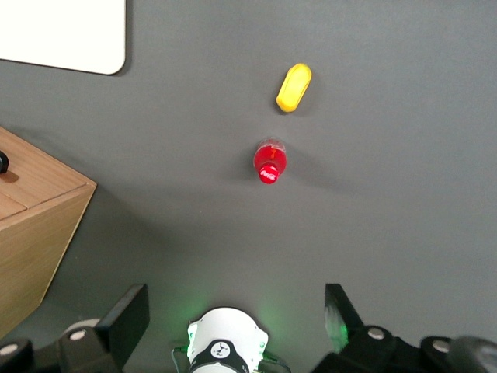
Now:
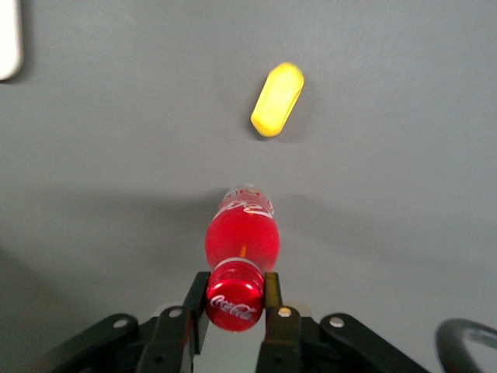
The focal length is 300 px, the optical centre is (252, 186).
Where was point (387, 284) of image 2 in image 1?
[367, 217]
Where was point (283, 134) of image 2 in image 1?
[297, 110]
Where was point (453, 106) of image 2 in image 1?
[415, 92]
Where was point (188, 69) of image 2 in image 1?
[234, 66]
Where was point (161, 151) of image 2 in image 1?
[214, 121]
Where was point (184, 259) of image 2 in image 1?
[227, 196]
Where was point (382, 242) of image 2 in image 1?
[364, 187]
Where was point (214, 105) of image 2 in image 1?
[251, 90]
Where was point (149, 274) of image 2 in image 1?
[203, 207]
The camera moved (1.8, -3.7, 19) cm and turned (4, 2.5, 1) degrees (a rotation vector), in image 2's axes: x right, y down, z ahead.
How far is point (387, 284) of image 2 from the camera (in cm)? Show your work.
Match in image 1: (367, 217)
Lens distortion: small
Corrected for the turn = (367, 217) rotated by (-4, -2.5, -1) degrees = (354, 236)
Shift in y = 236 - 284 = -48 px
Pixels from centre = 236 - 186 = 50 px
Depth = (focal length * move down - pixels from centre * move ahead) / shift = (300 * (-3.7) - 50 * 19) / (-48) = (-1110 - 950) / (-48) = -2060 / (-48) = 42.9 cm
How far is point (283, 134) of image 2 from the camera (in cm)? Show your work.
Match in image 1: (297, 110)
Lens distortion: small
Corrected for the turn = (297, 110) rotated by (-4, -2.5, -1) degrees = (282, 132)
Shift in y = 132 - 134 = -2 px, too small to triangulate
Depth: about 37.4 cm
